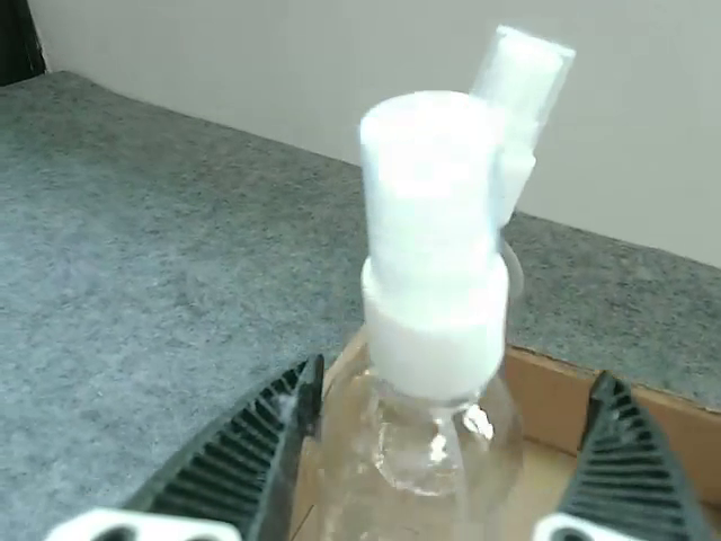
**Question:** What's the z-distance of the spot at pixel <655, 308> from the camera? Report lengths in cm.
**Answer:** 26.6 centimeters

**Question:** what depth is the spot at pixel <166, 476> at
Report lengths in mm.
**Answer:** 82 millimeters

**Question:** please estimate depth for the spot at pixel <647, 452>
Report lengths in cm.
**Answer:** 8.6 centimeters

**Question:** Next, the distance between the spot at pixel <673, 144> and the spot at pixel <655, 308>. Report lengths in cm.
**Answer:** 9.1 centimeters

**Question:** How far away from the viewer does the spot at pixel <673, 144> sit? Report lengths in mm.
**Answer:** 279 millimeters

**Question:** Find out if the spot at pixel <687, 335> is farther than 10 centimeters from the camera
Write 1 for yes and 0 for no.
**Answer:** 1

